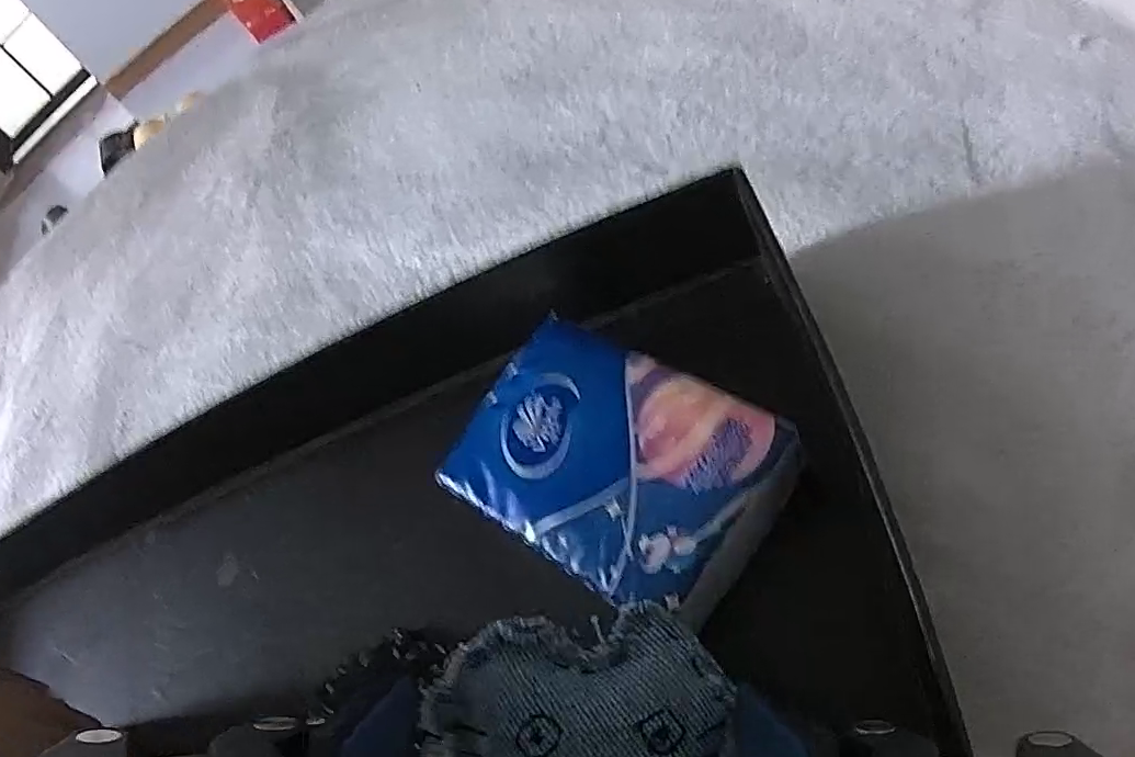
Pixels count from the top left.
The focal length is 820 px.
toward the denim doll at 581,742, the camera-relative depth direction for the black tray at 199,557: closer
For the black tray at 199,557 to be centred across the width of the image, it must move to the right.
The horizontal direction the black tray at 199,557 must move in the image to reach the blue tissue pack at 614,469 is right.
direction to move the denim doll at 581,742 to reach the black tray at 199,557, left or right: left
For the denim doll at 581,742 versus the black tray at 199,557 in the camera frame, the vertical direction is down.
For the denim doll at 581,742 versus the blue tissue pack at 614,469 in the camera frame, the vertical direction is down.
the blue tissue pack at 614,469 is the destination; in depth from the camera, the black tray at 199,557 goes closer
